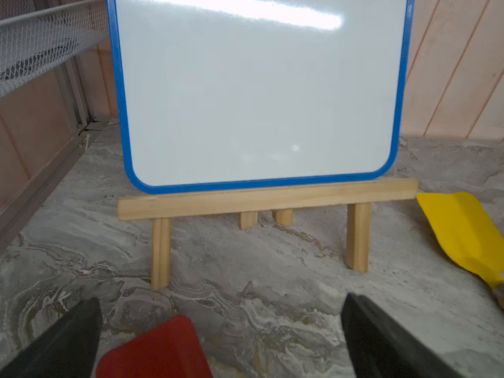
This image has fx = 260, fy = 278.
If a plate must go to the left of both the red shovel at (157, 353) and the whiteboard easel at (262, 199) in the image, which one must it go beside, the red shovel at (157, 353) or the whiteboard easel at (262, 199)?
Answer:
the red shovel
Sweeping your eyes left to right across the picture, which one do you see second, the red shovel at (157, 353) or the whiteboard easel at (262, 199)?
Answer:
the whiteboard easel
